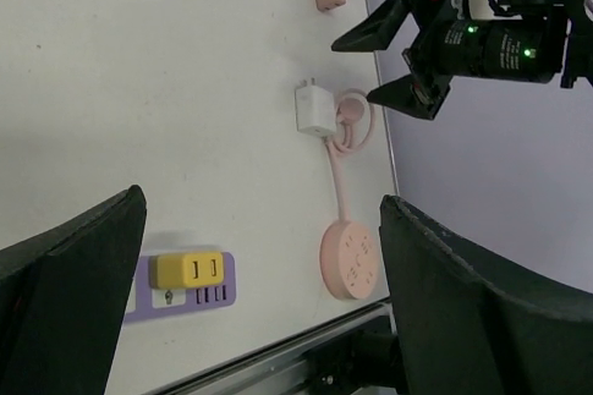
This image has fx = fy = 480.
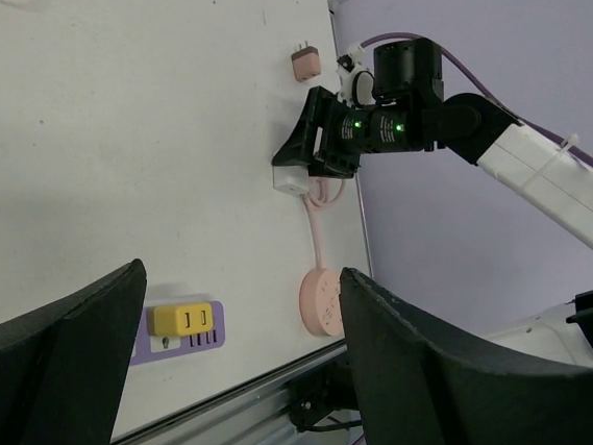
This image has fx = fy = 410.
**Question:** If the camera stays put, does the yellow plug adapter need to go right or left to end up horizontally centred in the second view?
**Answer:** right

